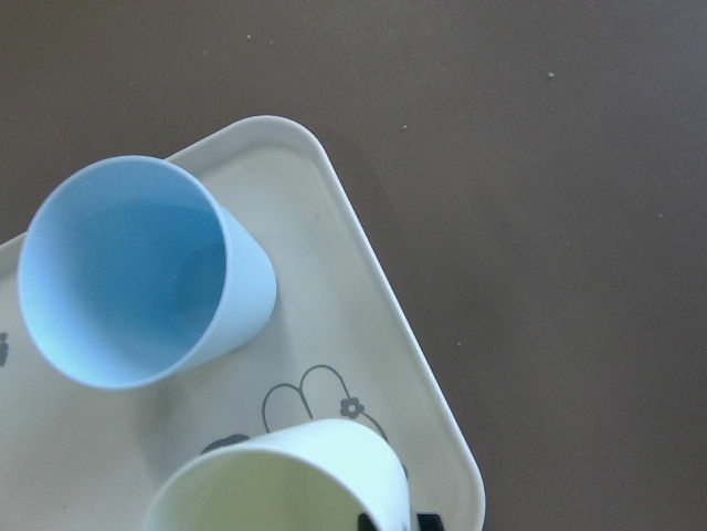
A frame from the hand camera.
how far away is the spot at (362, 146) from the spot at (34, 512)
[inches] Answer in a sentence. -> Taking depth into account, the spot at (34, 512) and the spot at (362, 146) are 9.3 in apart.
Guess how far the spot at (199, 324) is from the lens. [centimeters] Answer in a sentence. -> The spot at (199, 324) is at a depth of 24.2 cm.
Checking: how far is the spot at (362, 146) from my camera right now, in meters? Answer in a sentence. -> From the viewpoint of this photo, the spot at (362, 146) is 0.247 m away.
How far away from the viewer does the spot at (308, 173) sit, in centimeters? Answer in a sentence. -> Looking through the camera, the spot at (308, 173) is about 24.6 cm away.
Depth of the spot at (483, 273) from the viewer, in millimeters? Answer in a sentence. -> The distance from the camera to the spot at (483, 273) is 230 mm.
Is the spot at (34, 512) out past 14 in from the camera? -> Nope.
